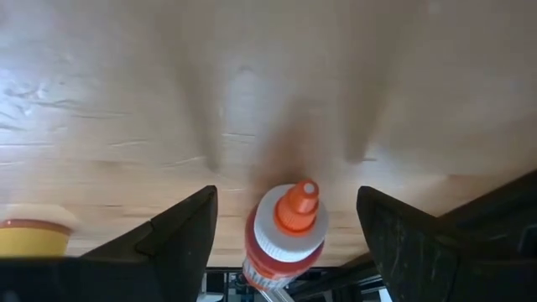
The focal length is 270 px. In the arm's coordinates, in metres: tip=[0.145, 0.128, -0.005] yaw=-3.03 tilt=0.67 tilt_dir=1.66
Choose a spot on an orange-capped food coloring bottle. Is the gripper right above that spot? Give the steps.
Orange-capped food coloring bottle: at (288, 218)
Where the gripper would land: (294, 197)
Offset right in the picture ≈ -0.003 m
Offset up in the picture ≈ 0.010 m (measured in the arm's xy plane; from this camera angle, the point appears below the landing spot)
Picture right, in the arm's axes = (cos(yaw), sin(yaw)) = (cos(-3.03), sin(-3.03)) = (-0.994, -0.111)
Picture up, in the arm's axes = (-sin(yaw), cos(yaw)) = (0.111, -0.994)
Move = offset right × picture right + offset up × picture up = -0.003 × (-0.994, -0.111) + 0.010 × (0.111, -0.994) = (0.004, -0.010) m
Goal = tip + move = (0.145, 0.128) + (0.004, -0.010) = (0.149, 0.118) m
Distance to move = √(0.004² + (-0.010)²) = 0.011 m
Lined up (within 0.02 m)? 0.011 < 0.02, so yes
